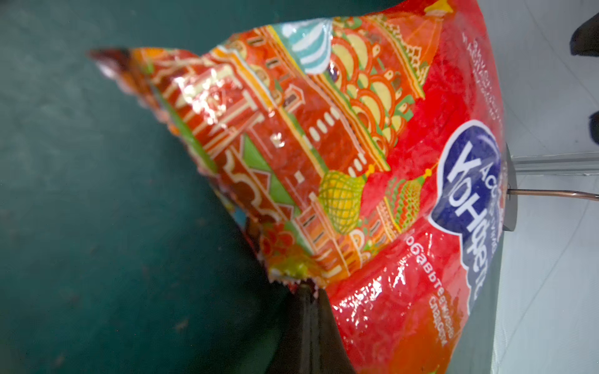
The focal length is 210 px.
(1) What distance is there between point (x=242, y=110) and point (x=182, y=356) (inches)? Round it.
Solution: About 3 in.
(2) What distance is there between point (x=257, y=134) and point (x=531, y=312) (inches)? Round it.
Solution: About 24 in.
(3) What distance is there between point (x=155, y=355) and point (x=498, y=146) (inches)? Round it.
Solution: About 8 in.
(4) Would you say point (x=182, y=356) lies more than 2 in from where the camera is? Reply YES or NO.
Solution: YES
(5) If I'm looking through this camera, how far away is point (x=531, y=312) (inches)? Round it.
Solution: 16 in or so.
(6) How far off is point (x=498, y=146) from whoever took this picture (inches)? Round it.
Solution: It's about 5 in away.
(7) For this image, determine the depth of point (x=155, y=355). I need it in inches. Round it.
Solution: About 3 in.
(8) Please tell me the depth of point (x=165, y=40) as seen from the camera. I need it in inches. Round it.
Solution: I'd say 3 in.
